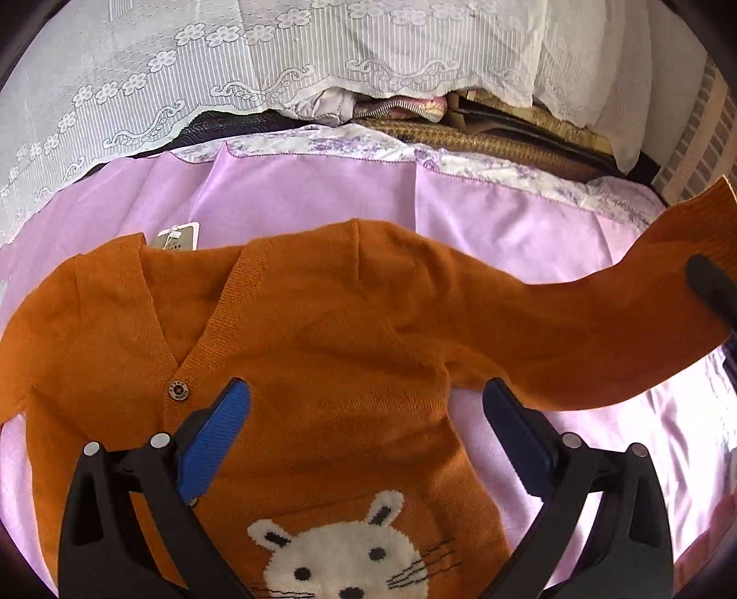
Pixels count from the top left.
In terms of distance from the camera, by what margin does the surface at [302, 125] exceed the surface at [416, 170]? 127mm.
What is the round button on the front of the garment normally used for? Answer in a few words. Fastening the garment closed
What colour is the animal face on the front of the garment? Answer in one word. White
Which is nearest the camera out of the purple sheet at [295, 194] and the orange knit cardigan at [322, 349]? The orange knit cardigan.
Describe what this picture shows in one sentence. An orange knit cardigan with an animal face on it lies on a light purple sheet, with dark gripper fingers in front and a white patterned lace cloth behind.
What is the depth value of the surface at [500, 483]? 120mm.
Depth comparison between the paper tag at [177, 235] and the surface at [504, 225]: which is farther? The surface at [504, 225].
